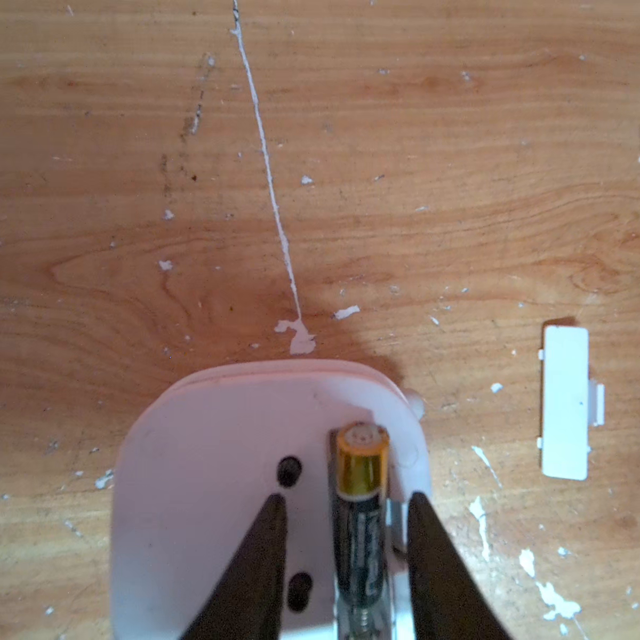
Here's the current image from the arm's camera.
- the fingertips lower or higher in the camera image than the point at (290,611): Higher
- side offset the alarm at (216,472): Left 3 cm
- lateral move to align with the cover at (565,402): Right 9 cm
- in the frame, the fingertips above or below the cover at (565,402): Below
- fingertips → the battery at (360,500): 1 cm
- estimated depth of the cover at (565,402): 15 cm
